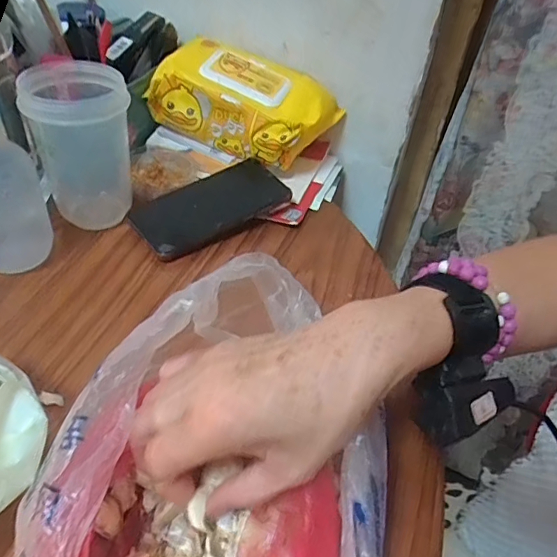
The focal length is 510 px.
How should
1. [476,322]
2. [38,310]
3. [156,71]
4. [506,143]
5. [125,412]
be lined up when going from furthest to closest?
[506,143] > [156,71] > [38,310] > [476,322] > [125,412]

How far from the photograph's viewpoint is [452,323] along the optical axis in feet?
0.962

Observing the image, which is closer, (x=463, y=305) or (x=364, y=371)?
(x=364, y=371)

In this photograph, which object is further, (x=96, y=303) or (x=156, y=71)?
(x=156, y=71)

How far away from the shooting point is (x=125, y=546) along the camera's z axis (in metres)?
0.289

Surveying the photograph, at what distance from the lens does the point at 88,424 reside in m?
0.240

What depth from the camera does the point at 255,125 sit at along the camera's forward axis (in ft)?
1.783

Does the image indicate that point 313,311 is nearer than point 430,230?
Yes

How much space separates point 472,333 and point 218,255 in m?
0.258

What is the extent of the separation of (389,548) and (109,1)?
2.126 feet

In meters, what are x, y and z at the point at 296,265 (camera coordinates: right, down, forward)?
(0.017, -0.012, 0.487)

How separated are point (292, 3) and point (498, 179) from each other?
35.8 cm

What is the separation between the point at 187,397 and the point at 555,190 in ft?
2.053

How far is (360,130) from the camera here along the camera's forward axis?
0.640 m

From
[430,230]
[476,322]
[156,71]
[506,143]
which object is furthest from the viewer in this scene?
[430,230]

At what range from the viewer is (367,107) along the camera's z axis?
61.7 centimetres

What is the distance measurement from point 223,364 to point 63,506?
9.8 cm

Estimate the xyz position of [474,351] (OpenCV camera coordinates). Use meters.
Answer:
(0.121, 0.045, 0.311)

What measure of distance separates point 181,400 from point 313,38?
0.502 m

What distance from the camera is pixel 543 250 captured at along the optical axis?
0.348 meters

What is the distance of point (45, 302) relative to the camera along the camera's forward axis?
0.440 metres

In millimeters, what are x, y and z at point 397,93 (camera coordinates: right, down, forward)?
(137, -214, 586)

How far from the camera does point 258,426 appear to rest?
0.249 meters
